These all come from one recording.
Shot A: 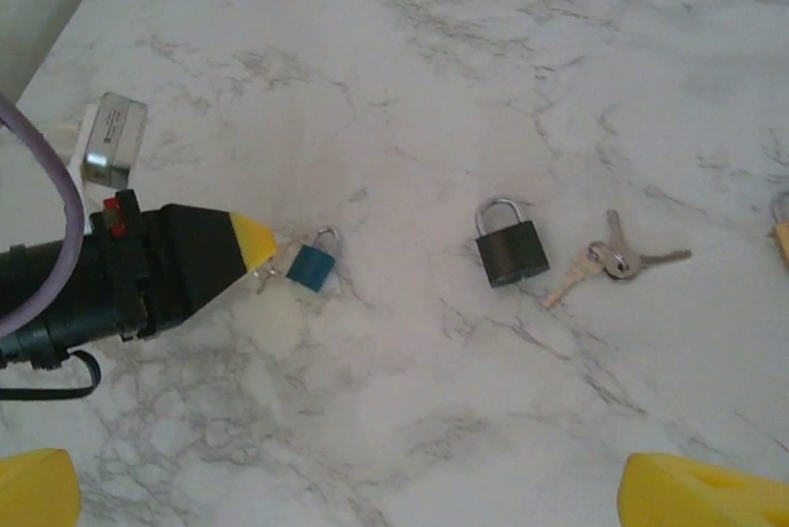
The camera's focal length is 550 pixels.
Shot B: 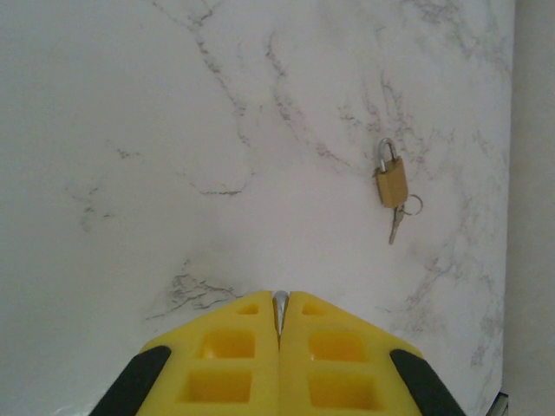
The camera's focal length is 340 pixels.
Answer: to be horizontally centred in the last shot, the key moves left.
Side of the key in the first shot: right.
